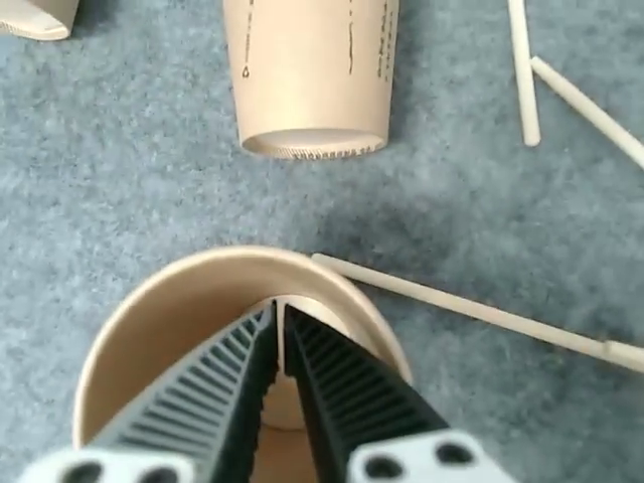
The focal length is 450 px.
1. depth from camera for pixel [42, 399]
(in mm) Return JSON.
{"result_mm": 178}
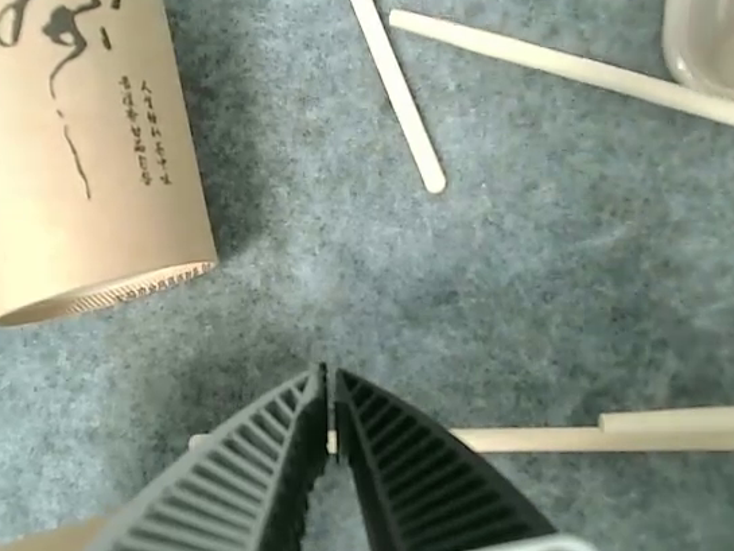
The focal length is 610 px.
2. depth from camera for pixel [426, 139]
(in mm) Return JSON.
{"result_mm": 151}
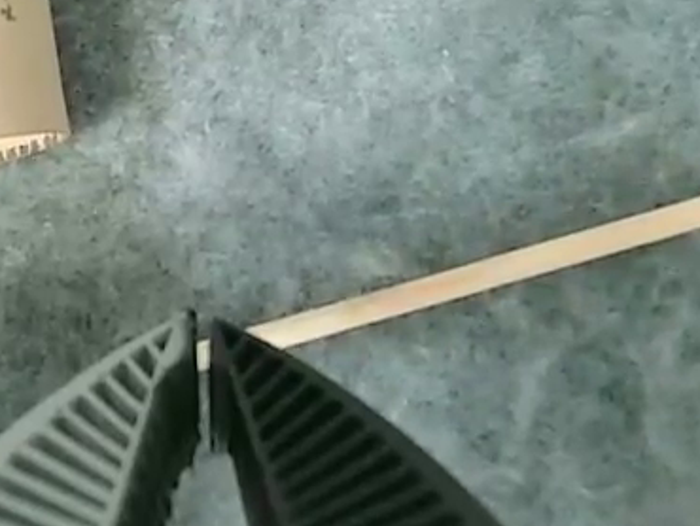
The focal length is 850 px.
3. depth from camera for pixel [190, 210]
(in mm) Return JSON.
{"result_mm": 153}
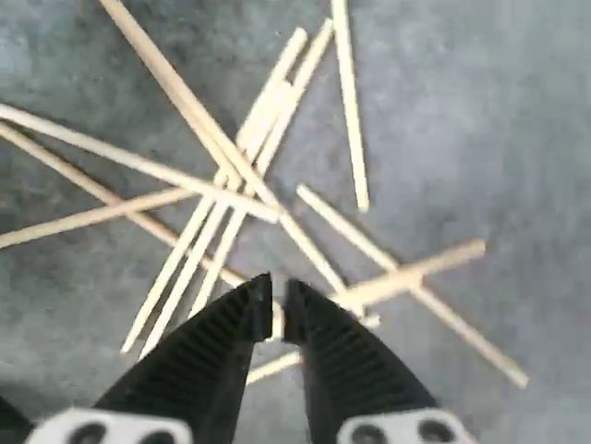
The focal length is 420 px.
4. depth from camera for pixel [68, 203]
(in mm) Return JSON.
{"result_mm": 213}
